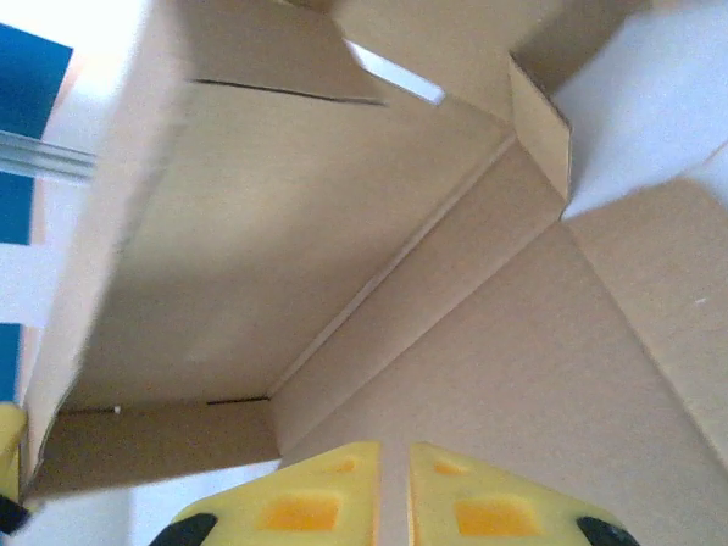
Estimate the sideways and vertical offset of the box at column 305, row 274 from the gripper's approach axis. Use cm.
Left: 4.6 cm, down: 3.3 cm

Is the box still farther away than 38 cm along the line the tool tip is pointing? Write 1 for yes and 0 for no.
0

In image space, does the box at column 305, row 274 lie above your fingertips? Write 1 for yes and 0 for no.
1

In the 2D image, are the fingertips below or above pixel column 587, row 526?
Above

